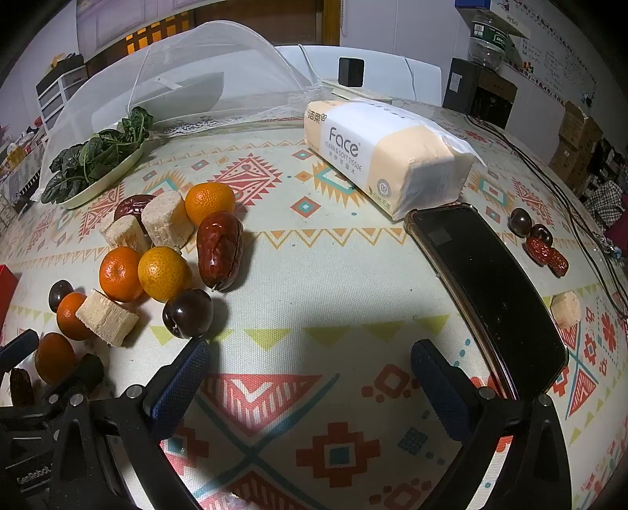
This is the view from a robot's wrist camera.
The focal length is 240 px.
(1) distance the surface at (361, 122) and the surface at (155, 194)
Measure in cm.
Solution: around 20.2 cm
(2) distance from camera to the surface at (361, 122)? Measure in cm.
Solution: around 15.3 cm
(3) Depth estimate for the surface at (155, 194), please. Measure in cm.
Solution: around 19.8 cm
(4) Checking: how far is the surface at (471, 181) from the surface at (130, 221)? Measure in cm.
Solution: around 32.9 cm
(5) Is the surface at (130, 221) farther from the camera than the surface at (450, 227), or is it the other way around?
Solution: the surface at (450, 227)
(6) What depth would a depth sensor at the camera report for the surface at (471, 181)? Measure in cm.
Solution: around 21.8 cm
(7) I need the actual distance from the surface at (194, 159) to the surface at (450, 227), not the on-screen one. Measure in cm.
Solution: around 27.0 cm
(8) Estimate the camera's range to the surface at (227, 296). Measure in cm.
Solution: around 13.2 cm
